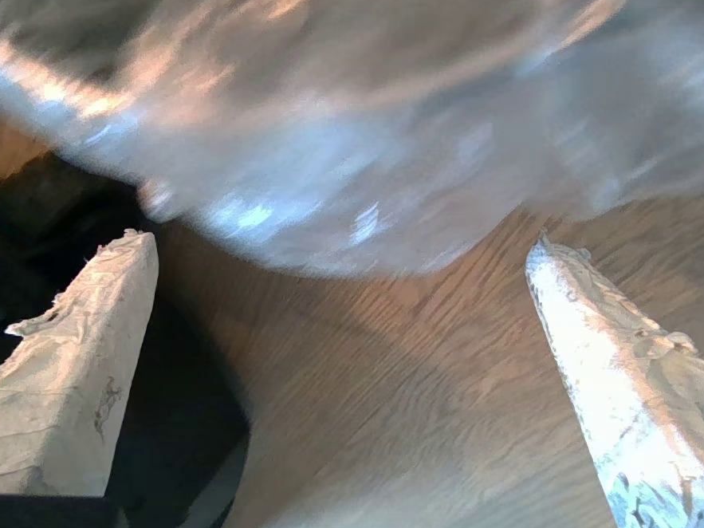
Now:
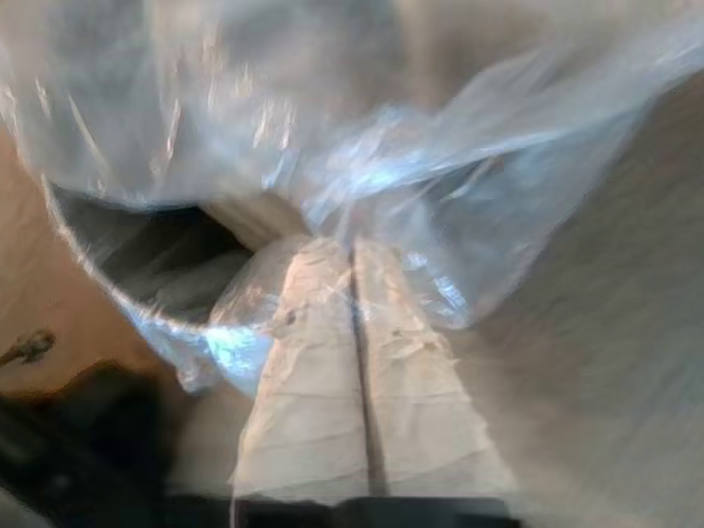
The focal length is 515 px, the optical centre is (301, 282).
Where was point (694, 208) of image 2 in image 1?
out of view
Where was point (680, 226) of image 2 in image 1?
out of view
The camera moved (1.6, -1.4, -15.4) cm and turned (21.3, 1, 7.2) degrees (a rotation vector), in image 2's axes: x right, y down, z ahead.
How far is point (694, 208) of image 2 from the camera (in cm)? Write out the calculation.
In image 1: out of view, so can't triangulate
Depth ≈ 40.9 cm
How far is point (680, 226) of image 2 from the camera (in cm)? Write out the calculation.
In image 1: out of view, so can't triangulate
Depth ≈ 41.5 cm
